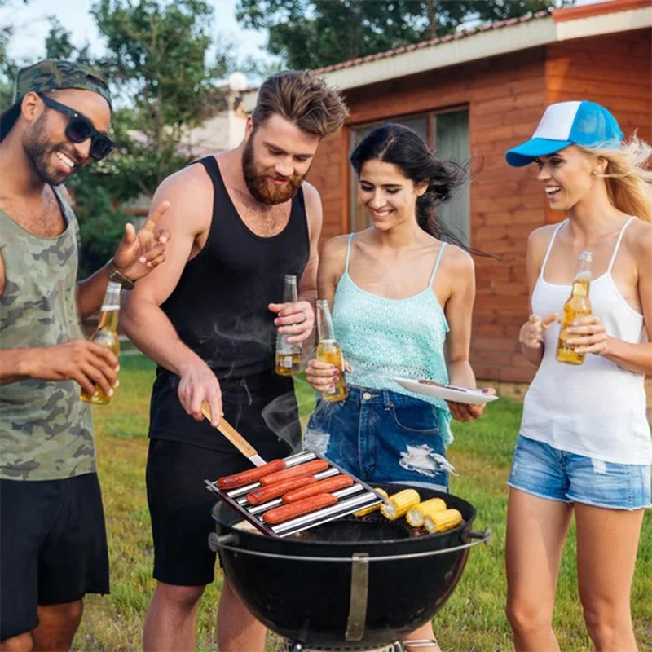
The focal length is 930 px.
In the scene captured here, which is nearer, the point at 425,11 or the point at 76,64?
the point at 76,64

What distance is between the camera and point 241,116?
80.9 ft

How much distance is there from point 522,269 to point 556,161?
786 cm

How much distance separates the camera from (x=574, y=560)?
5.54 m

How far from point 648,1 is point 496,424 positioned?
15.7 feet

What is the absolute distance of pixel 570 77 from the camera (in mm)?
10836

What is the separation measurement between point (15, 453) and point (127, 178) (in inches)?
803

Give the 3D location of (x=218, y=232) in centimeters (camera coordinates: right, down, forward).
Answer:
(-40, -35, 349)

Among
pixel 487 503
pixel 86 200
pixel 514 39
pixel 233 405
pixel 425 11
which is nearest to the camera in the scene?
pixel 233 405

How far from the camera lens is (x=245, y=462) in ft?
12.1

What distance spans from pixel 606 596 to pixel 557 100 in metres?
8.25

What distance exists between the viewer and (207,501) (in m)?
3.55

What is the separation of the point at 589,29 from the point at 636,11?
1.66 ft

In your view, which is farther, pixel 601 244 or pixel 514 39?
pixel 514 39

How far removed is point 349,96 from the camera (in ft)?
44.5

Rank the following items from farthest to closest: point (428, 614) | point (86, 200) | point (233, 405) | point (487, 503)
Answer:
point (86, 200) → point (487, 503) → point (233, 405) → point (428, 614)

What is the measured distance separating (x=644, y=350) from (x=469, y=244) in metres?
8.79

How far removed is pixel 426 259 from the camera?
3.86 m

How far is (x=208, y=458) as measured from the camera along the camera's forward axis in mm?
3555

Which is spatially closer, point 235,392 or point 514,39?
point 235,392

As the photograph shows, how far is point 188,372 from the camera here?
315 centimetres

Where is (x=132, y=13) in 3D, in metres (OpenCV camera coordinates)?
(-4.78, -7.71, 22.89)

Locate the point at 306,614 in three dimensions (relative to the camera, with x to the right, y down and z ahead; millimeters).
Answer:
(-62, 898, 2885)
